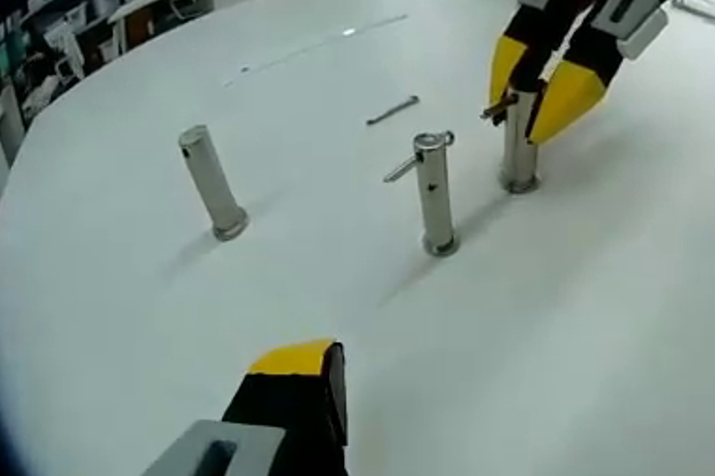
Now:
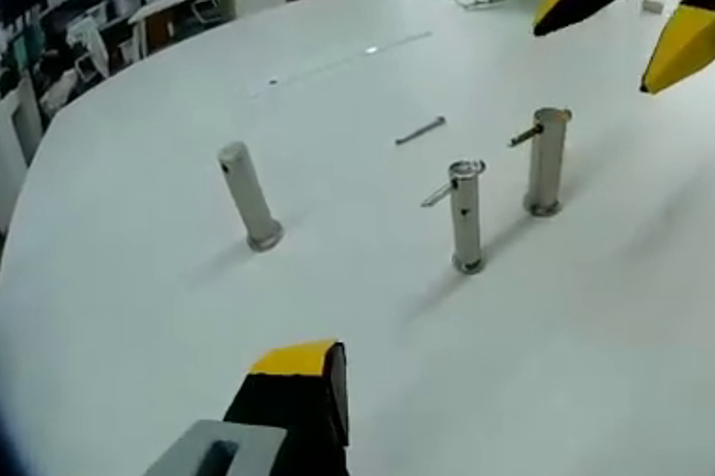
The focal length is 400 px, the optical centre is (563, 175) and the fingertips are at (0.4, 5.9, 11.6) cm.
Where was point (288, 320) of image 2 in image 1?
[262, 308]
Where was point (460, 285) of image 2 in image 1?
[432, 267]
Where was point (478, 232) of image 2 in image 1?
[449, 210]
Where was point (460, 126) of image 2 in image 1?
[432, 104]
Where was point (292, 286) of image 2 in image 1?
[262, 274]
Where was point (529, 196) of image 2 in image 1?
[505, 173]
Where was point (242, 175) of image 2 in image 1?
[204, 161]
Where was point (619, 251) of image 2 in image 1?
[602, 228]
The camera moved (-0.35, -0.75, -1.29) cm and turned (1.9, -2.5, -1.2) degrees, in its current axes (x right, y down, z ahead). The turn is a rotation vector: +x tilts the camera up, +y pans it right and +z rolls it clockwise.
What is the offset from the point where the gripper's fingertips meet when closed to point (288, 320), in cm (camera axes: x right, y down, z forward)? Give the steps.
Match in image 1: (262, 308)
Lens distortion: too large to triangulate
Depth ≈ 15.9 cm
Right of the camera ≈ -14.1 cm
Down from the camera ≈ 7.5 cm
From the fingertips = (right, down, depth) − fingertips = (-14.1, 7.5, 15.9) − (0.4, 5.9, 11.6) = (-14.5, 1.6, 4.3) cm
Between the fingers? no
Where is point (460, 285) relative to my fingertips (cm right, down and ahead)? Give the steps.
Match in image 1: (432, 267)
Lens distortion: too large to triangulate
Depth ≈ 20.0 cm
Right of the camera ≈ -5.5 cm
Down from the camera ≈ 5.8 cm
From the fingertips = (right, down, depth) − fingertips = (-5.5, 5.8, 20.0) − (0.4, 5.9, 11.6) = (-5.9, -0.1, 8.4) cm
Between the fingers? no
